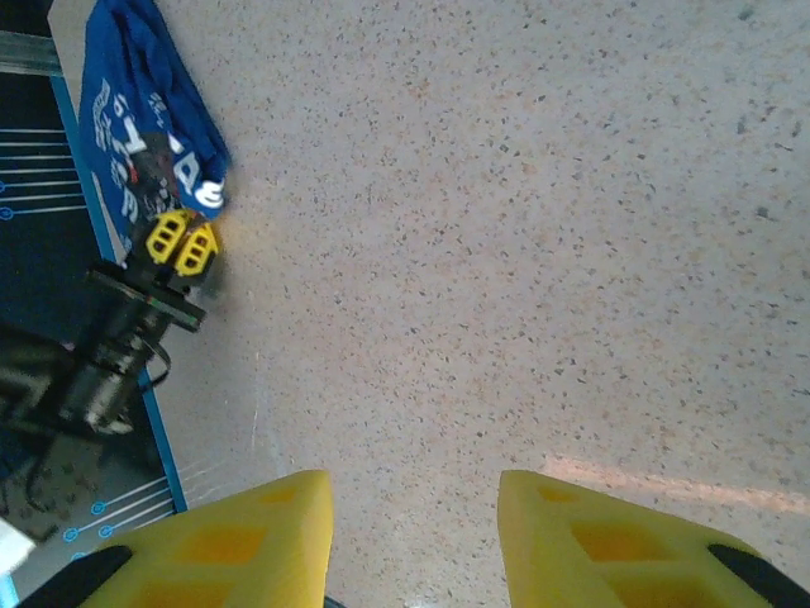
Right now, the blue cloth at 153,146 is 16.7 inches from the gripper tips.
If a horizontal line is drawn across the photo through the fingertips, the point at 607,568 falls below it.
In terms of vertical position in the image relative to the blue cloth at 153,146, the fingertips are further down.
